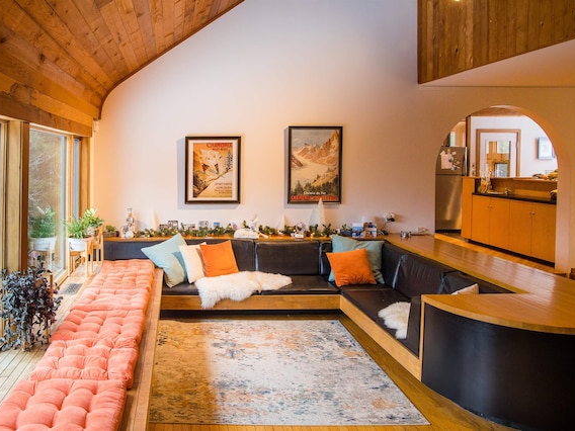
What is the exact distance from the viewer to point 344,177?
22.5ft

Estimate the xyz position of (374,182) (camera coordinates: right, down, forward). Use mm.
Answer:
(1046, -398, 6920)

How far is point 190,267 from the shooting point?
6.01 metres

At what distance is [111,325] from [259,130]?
3558 millimetres

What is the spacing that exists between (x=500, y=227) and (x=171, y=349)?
6024 millimetres

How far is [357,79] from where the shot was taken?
683 centimetres

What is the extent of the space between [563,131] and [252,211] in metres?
3.82

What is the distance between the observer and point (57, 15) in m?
3.34

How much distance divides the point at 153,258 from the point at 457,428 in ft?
12.0

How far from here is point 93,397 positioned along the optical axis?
2.68 meters

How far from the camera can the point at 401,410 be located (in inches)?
149

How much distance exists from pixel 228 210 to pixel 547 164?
8.62m

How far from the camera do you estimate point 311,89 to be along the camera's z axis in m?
6.77

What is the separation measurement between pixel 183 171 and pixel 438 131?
310cm

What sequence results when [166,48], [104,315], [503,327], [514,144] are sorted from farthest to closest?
[514,144]
[166,48]
[104,315]
[503,327]

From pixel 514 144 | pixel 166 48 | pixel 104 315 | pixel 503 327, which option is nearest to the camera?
pixel 503 327

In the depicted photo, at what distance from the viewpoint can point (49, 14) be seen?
3.26 metres

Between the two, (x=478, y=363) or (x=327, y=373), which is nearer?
(x=478, y=363)

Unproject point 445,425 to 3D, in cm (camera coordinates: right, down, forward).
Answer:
(99, 132, 360)

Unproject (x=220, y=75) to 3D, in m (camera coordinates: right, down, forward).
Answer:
(-0.79, -1.64, 6.65)

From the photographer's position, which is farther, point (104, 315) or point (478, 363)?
point (104, 315)

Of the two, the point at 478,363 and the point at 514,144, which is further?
the point at 514,144

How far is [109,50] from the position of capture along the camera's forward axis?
16.1 ft
